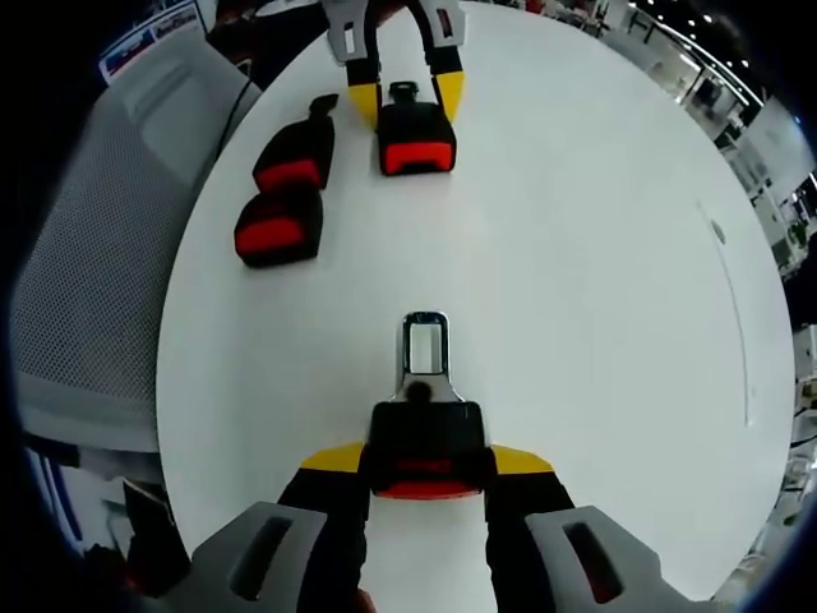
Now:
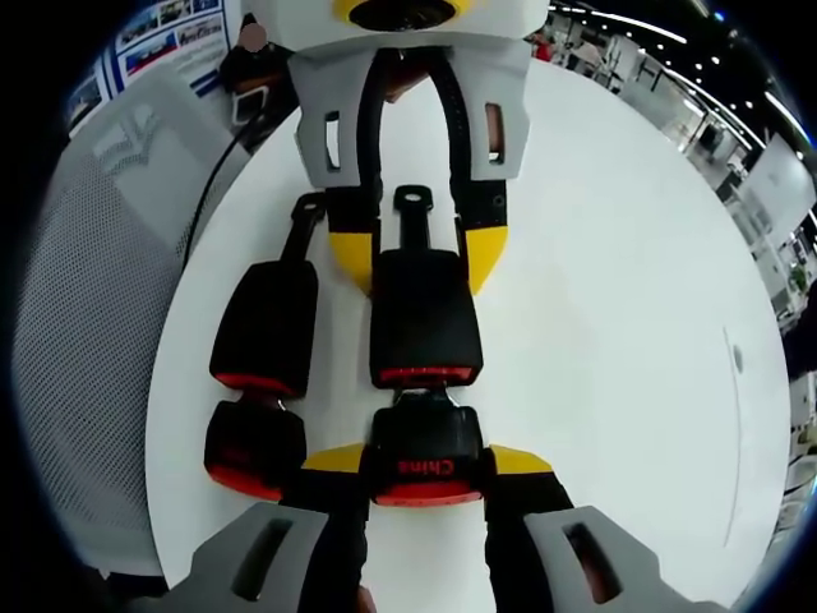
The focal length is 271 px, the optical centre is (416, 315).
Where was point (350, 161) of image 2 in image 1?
[360, 45]
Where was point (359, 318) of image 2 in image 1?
[367, 149]
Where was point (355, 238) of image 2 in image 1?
[365, 88]
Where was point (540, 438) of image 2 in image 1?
[521, 215]
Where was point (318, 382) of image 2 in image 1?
[336, 186]
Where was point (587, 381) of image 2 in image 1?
[556, 186]
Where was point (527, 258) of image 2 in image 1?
[493, 117]
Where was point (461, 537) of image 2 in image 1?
[466, 292]
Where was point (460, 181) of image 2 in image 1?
[429, 54]
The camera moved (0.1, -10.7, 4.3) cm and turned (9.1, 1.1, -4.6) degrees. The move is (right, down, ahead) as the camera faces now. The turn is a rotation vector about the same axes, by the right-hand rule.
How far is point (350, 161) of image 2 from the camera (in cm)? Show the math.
In image 1: (360, 45)
Lens distortion: too large to triangulate
Depth by eye ≈ 10.4 cm
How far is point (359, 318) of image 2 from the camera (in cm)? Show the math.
In image 1: (367, 149)
Lens distortion: too large to triangulate
Depth by eye ≈ 16.0 cm
